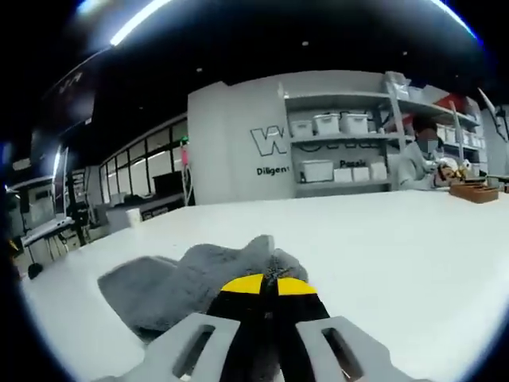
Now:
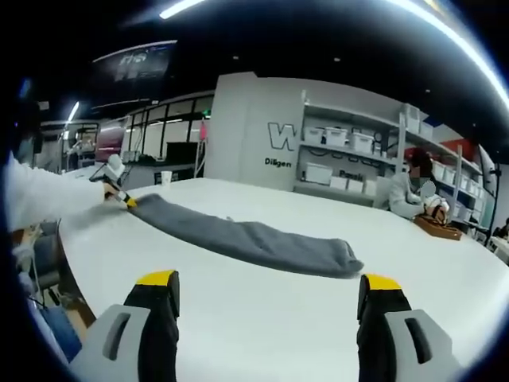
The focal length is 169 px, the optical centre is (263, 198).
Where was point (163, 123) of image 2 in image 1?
[145, 159]
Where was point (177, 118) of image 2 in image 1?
[160, 151]
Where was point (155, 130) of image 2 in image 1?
[139, 167]
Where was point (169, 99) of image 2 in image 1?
[145, 133]
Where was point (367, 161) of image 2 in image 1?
[365, 144]
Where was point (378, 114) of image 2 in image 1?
[363, 91]
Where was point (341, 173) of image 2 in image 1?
[342, 163]
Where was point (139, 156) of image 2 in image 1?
[124, 197]
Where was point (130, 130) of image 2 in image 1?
[115, 173]
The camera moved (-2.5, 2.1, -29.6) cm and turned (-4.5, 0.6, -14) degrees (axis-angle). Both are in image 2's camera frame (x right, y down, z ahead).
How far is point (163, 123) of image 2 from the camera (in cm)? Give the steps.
In image 1: (145, 159)
Lens distortion: too large to triangulate
Depth ≈ 366.9 cm
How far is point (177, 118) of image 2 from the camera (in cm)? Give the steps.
In image 1: (160, 151)
Lens distortion: too large to triangulate
Depth ≈ 355.9 cm
